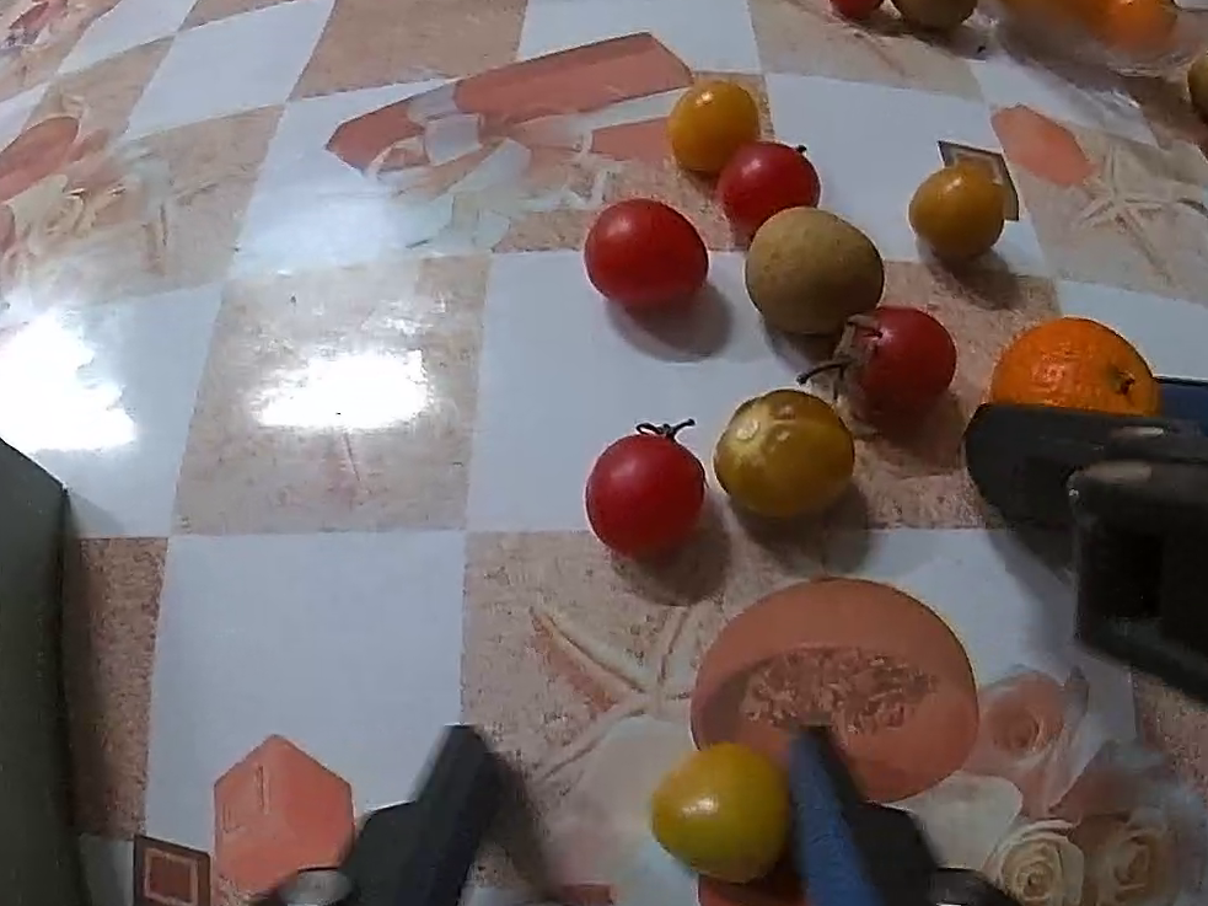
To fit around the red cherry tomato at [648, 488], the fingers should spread 0.020m.
